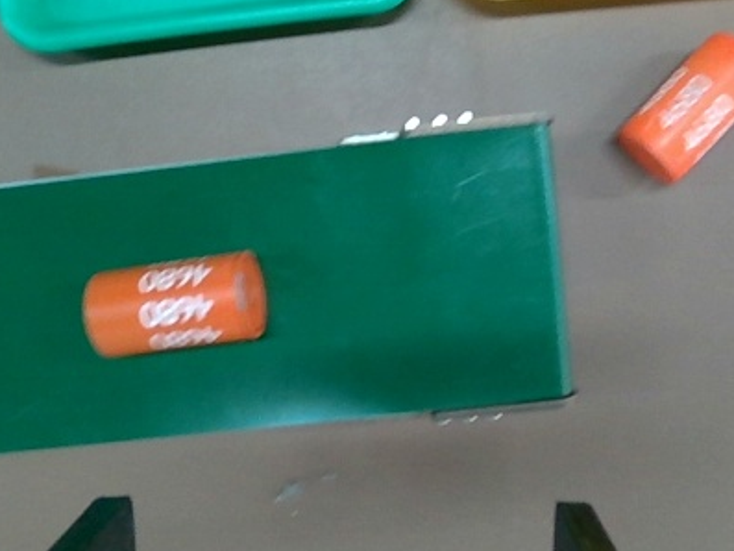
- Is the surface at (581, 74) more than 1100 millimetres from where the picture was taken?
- No
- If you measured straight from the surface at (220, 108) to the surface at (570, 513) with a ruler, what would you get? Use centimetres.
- They're about 37.1 centimetres apart.
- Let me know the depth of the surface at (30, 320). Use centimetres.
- It's about 40.1 centimetres away.
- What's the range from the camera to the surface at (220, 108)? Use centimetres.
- 45.1 centimetres, roughly.
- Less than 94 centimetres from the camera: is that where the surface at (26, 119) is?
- Yes
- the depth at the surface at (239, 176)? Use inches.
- Around 15.2 inches.
